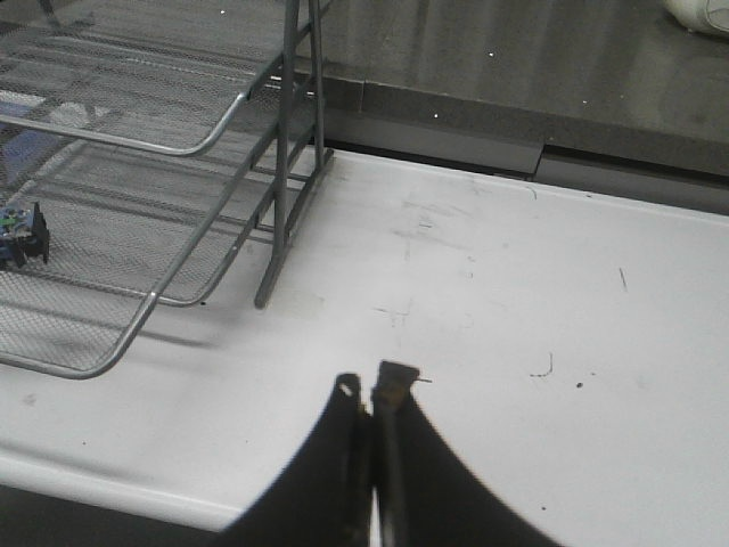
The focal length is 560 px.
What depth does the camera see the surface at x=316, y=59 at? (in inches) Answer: 21.0 inches
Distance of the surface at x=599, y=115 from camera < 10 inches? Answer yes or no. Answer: No
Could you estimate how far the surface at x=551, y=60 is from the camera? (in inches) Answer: 30.2 inches
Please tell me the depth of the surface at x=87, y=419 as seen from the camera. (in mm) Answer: 391 millimetres
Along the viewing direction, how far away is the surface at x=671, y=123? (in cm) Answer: 64.5 centimetres
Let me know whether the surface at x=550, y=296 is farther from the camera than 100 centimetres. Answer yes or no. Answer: No
